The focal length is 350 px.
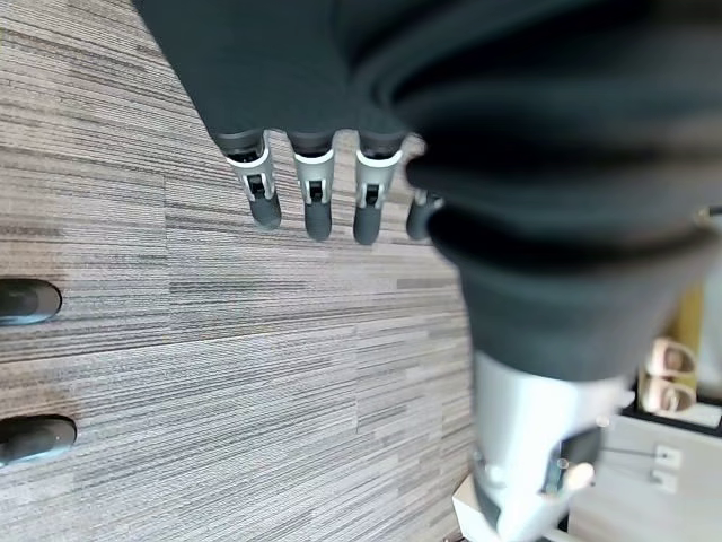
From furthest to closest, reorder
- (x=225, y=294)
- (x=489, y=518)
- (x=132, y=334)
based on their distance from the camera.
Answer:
(x=225, y=294) > (x=132, y=334) > (x=489, y=518)

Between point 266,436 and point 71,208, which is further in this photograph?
point 266,436

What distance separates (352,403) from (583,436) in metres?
0.817

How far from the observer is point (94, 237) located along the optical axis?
51.6cm

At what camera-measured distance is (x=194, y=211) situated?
607 millimetres

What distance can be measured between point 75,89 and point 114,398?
0.453 metres

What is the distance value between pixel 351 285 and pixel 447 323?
0.432 metres

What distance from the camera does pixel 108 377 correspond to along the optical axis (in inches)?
21.29

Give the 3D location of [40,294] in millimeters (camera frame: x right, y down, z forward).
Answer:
(-437, 1, 465)

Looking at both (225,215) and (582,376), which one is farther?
(225,215)

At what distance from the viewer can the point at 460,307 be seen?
1198mm

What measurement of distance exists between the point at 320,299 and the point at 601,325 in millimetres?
747

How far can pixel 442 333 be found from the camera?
1136 millimetres

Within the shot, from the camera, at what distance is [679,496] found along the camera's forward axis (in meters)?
1.474

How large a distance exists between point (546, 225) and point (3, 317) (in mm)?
616

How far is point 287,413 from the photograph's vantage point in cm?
76.3

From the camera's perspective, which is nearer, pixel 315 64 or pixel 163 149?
pixel 315 64

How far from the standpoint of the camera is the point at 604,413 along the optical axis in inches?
4.02

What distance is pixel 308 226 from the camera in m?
0.168

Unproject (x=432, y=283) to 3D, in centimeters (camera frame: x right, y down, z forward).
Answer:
(19.6, -2.9, 108.1)

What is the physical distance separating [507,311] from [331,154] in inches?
3.28

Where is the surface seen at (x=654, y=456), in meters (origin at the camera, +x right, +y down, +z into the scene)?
(1.249, 0.712, 1.533)

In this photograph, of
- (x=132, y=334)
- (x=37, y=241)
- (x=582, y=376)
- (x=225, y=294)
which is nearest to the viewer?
(x=582, y=376)
